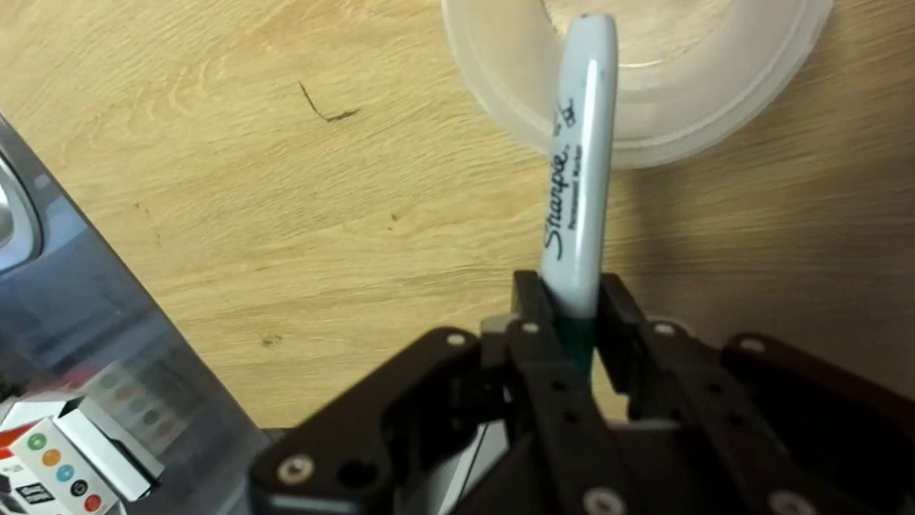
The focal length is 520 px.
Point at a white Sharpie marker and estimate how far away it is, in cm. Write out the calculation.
Position in the image: (585, 164)
Opposite edges: (550, 190), (607, 196)
Size in pixels = sqrt((607 - 550)**2 + (196 - 190)**2) = 57 px
Real size ~ 1.6 cm
Depth = focal length * real size / size in pixels = 520 * 1.6 / 57 = 14.6 cm
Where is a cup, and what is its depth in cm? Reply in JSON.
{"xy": [686, 132], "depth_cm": 18.5}
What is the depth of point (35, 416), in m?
0.70
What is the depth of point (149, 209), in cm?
43.0
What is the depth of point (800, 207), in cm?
25.6
